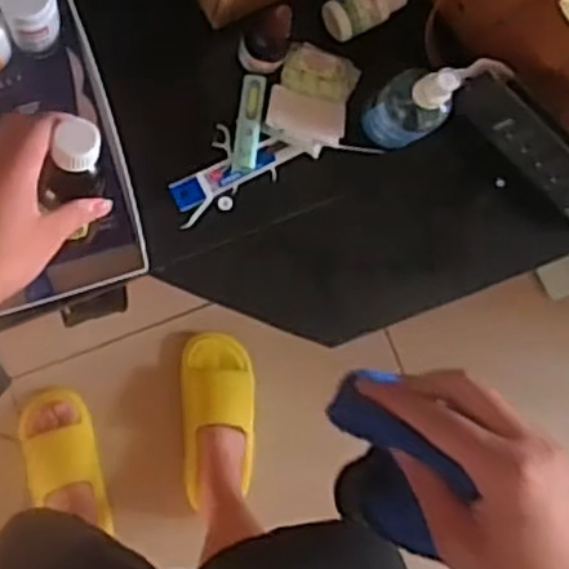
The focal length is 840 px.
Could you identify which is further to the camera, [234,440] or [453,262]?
[234,440]

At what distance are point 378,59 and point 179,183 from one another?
232 mm

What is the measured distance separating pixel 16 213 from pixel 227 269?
1.145 ft

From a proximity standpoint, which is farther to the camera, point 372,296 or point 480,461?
point 372,296

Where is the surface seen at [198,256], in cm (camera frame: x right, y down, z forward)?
(-8.2, -2.8, 79.3)

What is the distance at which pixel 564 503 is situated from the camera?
0.428m

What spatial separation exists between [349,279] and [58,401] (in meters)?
0.611

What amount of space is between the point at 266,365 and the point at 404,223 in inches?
20.26

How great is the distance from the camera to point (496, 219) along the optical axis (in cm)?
87.5

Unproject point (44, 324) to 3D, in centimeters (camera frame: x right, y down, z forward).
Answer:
(-36.0, 6.1, 124.5)

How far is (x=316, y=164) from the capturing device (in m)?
0.807

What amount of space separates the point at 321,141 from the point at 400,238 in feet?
0.401

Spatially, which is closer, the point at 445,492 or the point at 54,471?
the point at 445,492

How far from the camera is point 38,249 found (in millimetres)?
481

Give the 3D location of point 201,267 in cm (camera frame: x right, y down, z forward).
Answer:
(-7.8, -1.7, 79.5)

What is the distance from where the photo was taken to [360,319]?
84.0 centimetres

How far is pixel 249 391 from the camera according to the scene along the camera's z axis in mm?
1285

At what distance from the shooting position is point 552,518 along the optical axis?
0.423 meters

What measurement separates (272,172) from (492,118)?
203 millimetres

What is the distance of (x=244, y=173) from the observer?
79.8cm

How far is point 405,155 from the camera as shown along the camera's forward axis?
826 mm

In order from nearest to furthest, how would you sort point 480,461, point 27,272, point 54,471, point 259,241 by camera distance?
point 480,461, point 27,272, point 259,241, point 54,471

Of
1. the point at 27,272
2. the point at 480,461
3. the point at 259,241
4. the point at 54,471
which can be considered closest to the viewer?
the point at 480,461
